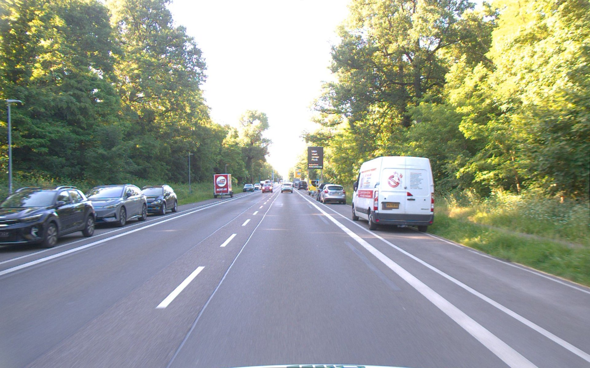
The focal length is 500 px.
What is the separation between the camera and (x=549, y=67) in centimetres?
2644

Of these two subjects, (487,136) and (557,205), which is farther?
(487,136)

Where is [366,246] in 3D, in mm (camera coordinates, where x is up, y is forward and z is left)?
(-1567, 12502, -1673)

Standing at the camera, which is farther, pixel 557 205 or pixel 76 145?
pixel 76 145

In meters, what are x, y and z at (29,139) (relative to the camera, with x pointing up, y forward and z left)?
(2.65, 33.40, 18.22)

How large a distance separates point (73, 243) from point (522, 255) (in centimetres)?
1151

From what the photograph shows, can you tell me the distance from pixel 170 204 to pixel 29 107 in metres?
13.9

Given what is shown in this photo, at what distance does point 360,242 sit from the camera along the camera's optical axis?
1327 cm

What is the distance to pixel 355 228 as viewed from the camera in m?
17.4

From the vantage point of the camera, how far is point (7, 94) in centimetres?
3249

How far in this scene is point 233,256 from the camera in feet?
34.4

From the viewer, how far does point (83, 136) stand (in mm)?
37082

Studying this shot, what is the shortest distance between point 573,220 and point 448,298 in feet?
34.3

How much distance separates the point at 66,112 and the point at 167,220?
1945 centimetres

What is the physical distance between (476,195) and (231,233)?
1462 cm

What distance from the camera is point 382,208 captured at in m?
16.3

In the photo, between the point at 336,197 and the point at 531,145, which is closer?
the point at 531,145

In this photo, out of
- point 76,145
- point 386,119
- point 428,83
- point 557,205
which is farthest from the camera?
point 386,119

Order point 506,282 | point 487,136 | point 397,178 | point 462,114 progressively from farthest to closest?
point 462,114 → point 487,136 → point 397,178 → point 506,282

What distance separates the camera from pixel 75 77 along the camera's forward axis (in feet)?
126

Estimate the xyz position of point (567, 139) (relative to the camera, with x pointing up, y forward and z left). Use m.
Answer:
(1.37, 17.37, -9.36)

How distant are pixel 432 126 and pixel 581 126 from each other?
38.5 ft

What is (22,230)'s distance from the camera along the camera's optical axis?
39.6ft
